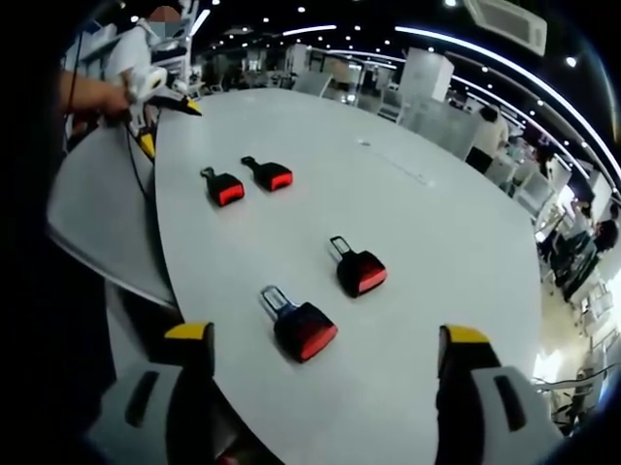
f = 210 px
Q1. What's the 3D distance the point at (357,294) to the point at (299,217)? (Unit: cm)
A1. Approx. 14.8 centimeters.

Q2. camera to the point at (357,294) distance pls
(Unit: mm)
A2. Approx. 227 millimeters.

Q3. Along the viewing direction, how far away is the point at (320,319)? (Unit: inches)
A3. Approx. 7.4 inches.

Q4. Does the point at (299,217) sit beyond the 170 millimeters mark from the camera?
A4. Yep.

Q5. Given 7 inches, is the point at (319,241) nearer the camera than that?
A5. Nope.

